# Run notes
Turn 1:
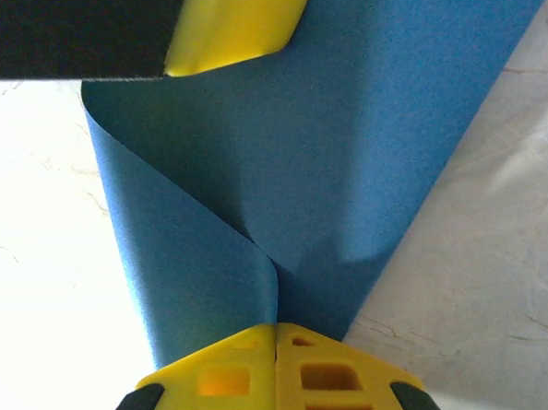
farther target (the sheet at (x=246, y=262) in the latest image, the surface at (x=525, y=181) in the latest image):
The sheet at (x=246, y=262) in the latest image
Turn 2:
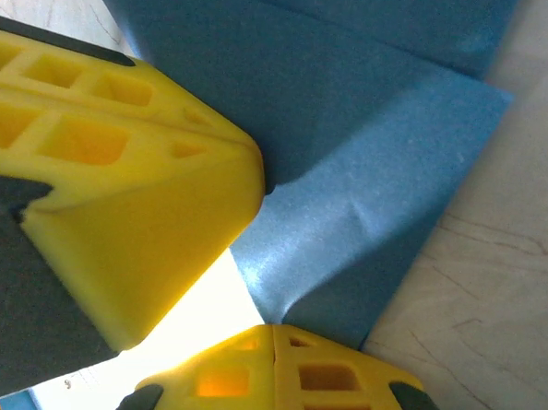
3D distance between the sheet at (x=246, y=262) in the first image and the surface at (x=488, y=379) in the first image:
5.9 cm
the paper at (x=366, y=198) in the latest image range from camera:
6.0 cm
